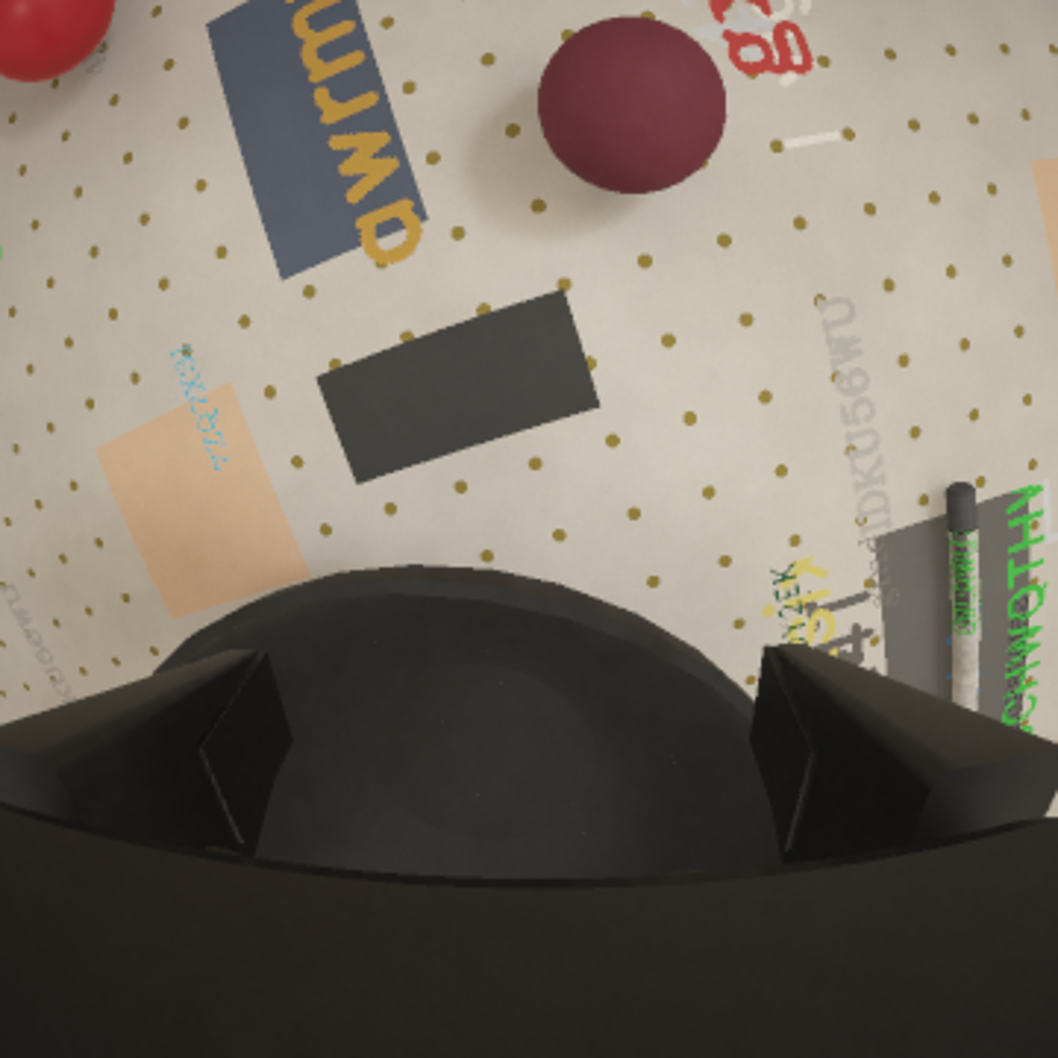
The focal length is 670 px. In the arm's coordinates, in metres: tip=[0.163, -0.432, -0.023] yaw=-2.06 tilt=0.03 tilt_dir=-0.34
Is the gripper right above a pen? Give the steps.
Pen: at (965, 592)
Where the gripper would land: (526, 591)
Offset right in the image ≈ 0.125 m
Offset up in the image ≈ -0.023 m
Image right, in the arm's axes = (cos(yaw), sin(yaw)) = (cos(-2.06), sin(-2.06)) = (-0.470, -0.883)
Image up, in the arm's axes = (-sin(yaw), cos(yaw)) = (0.883, -0.470)
Move = offset right × image right + offset up × image up = 0.125 × (-0.470, -0.883) + (-0.023) × (0.883, -0.470) = (-0.079, -0.100) m
Goal = tip + move = (0.163, -0.432) + (-0.079, -0.100) = (0.084, -0.532) m
Distance to move = √((-0.079)² + (-0.100)²) = 0.127 m
Lined up (within 0.02 m)? 0.127 ≥ 0.02, so no
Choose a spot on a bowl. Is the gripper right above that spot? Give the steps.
Bowl: at (495, 730)
Where the gripper would land: (526, 591)
Offset right in the image ≈ -0.016 m
Offset up in the image ≈ -0.066 m
Image right, in the arm's axes = (cos(yaw), sin(yaw)) = (cos(-2.06), sin(-2.06)) = (-0.470, -0.883)
Image up, in the arm's axes = (-sin(yaw), cos(yaw)) = (0.883, -0.470)
Move = offset right × image right + offset up × image up = -0.016 × (-0.470, -0.883) + (-0.066) × (0.883, -0.470) = (-0.051, 0.045) m
Goal = tip + move = (0.163, -0.432) + (-0.051, 0.045) = (0.112, -0.387) m
Distance to move = √((-0.051)² + 0.045²) = 0.068 m
Lined up (within 0.02 m)? 0.068 ≥ 0.02, so no
